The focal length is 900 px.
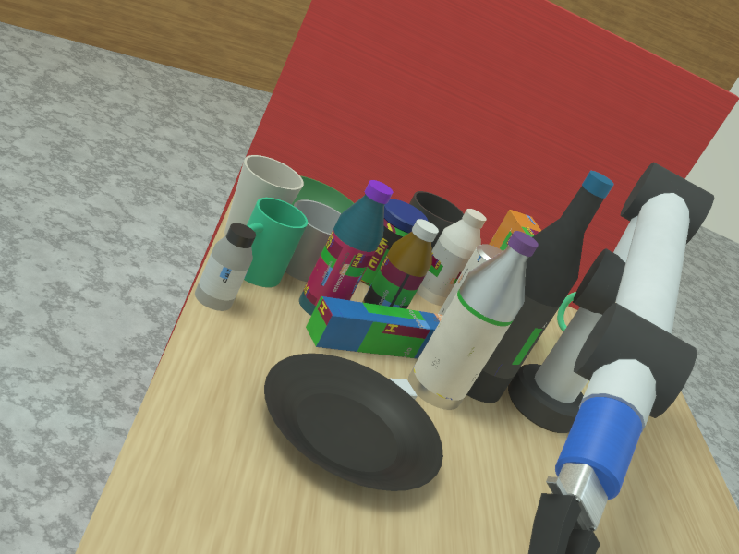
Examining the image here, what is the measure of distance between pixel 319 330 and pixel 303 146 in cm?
71.9

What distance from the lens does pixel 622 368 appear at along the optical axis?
0.775 m

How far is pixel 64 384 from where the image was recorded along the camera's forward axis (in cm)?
205.9

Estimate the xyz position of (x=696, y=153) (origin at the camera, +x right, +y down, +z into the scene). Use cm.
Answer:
(60.2, -22.7, 165.1)

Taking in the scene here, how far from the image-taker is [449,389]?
1.018 meters

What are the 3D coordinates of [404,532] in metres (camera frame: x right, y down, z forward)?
(0.032, 0.236, 0.827)

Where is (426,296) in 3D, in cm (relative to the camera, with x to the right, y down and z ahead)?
(7.9, 2.8, 124.9)

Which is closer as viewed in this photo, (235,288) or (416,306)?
(235,288)

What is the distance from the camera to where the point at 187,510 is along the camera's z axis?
733 mm

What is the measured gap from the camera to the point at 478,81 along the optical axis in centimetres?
160.3

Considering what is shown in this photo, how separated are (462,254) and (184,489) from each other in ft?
1.906

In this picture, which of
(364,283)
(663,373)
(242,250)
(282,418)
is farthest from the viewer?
(364,283)

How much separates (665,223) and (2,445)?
56.22 inches

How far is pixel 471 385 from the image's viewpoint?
3.395ft

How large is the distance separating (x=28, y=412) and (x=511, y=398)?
1.240m

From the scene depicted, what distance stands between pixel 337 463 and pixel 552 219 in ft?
3.232

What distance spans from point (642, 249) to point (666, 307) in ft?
0.340

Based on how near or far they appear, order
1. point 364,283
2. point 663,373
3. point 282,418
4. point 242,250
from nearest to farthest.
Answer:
point 663,373 → point 282,418 → point 242,250 → point 364,283

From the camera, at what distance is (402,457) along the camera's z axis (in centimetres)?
91.0

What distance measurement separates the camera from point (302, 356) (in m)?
0.953

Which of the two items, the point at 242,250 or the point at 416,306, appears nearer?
the point at 242,250

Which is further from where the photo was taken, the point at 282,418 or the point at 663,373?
the point at 282,418

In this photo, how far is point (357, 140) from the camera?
1.662 meters
